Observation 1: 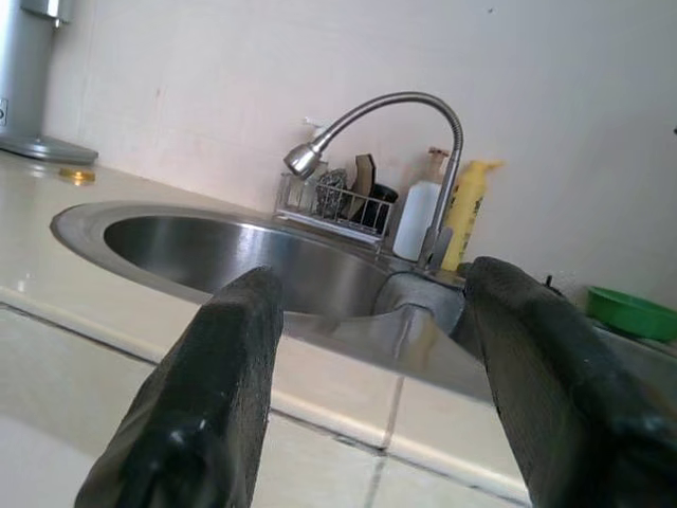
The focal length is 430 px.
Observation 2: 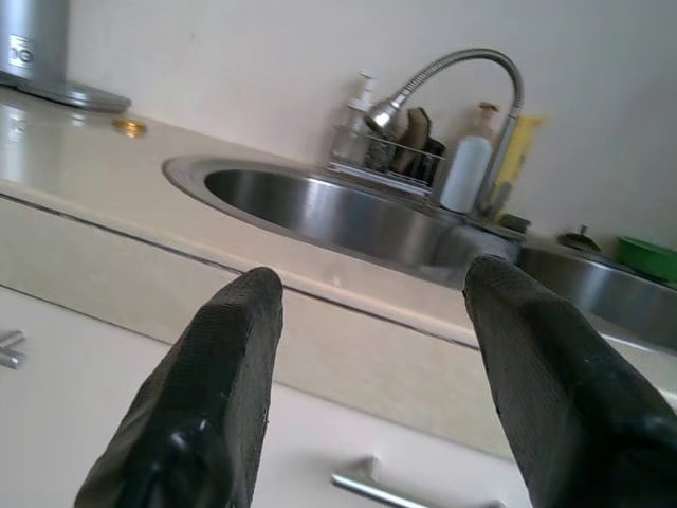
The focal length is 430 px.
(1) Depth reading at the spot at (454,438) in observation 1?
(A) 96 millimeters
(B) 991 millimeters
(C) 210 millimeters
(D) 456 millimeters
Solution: C
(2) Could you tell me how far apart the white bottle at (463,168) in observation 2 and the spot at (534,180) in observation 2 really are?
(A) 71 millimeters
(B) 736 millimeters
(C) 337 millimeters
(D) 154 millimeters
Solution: D
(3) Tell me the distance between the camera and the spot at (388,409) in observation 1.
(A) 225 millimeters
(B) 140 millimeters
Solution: A
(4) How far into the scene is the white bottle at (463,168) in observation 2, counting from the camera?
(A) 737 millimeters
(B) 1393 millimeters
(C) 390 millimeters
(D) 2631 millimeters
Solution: A
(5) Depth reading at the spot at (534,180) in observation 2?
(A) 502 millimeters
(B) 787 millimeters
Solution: B
